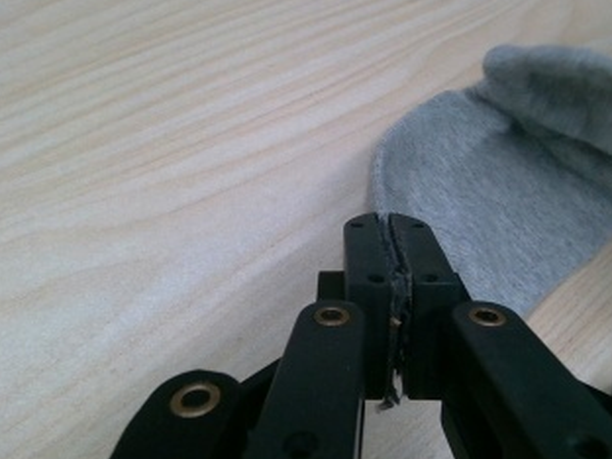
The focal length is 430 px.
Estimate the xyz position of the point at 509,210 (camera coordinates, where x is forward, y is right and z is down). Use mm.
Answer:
(132, 66, -6)

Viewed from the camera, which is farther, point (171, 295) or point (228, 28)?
point (228, 28)

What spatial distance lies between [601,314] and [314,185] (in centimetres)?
10.3

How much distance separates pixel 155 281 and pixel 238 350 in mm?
31

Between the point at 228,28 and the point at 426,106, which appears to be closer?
the point at 426,106

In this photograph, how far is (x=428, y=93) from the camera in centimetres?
17.0

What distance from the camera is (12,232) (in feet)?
0.432

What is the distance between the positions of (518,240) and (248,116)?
0.339ft

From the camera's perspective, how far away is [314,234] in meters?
0.137

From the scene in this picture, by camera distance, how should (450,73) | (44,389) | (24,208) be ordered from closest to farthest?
(44,389) → (24,208) → (450,73)

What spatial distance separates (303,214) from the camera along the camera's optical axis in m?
0.140

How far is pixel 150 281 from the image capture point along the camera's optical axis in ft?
0.416

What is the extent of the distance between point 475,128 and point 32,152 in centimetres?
14.7

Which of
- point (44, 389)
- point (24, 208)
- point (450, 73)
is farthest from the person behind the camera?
point (450, 73)

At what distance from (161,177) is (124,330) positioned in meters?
0.050

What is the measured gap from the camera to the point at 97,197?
13.9cm

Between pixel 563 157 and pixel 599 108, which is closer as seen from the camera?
pixel 599 108

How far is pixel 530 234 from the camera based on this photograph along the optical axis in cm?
13.3

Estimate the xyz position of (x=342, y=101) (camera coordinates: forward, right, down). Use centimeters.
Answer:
(16.4, 1.4, -5.0)

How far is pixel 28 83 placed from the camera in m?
0.158

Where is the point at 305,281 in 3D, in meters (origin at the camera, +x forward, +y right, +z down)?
(0.129, 0.000, 0.016)

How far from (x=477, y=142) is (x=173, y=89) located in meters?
0.111

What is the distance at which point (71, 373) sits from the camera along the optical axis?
11.4cm
